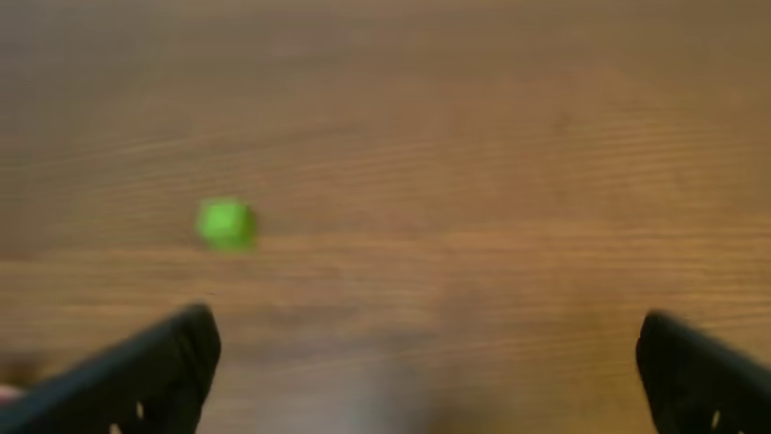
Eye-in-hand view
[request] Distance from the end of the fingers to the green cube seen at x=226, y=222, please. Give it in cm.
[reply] ~26.3 cm
